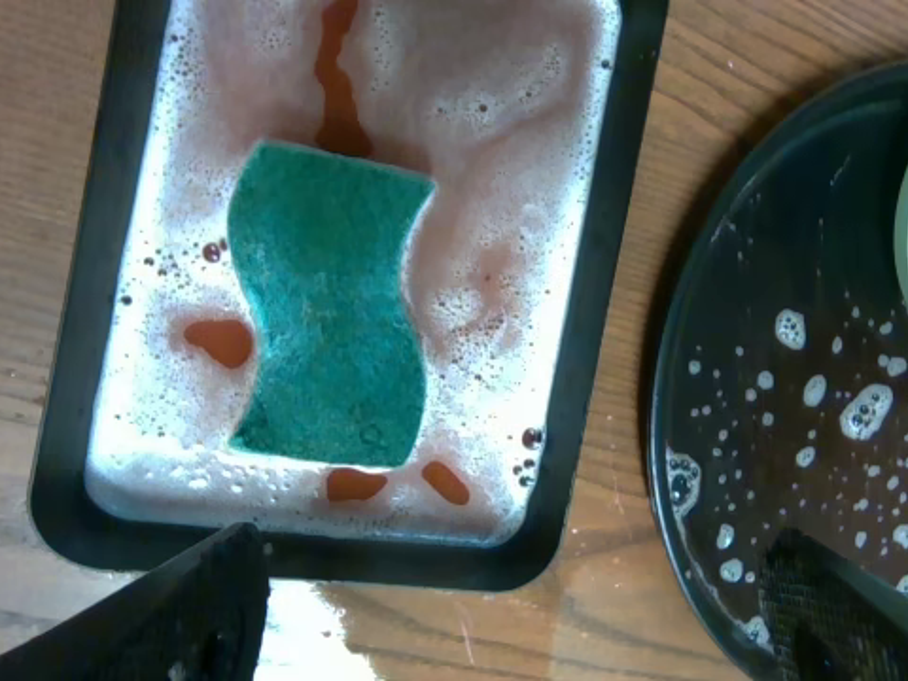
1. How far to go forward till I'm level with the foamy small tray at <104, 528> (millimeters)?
94 millimeters
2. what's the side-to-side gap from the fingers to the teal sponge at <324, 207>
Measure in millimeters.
Left: 70 millimeters
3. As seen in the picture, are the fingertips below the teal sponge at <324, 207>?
Yes
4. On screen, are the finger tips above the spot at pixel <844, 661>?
Yes
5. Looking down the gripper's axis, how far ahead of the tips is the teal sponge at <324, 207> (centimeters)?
15.2 centimeters
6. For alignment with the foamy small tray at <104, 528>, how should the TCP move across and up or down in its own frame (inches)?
Left: 5.7 inches, down: 3.3 inches
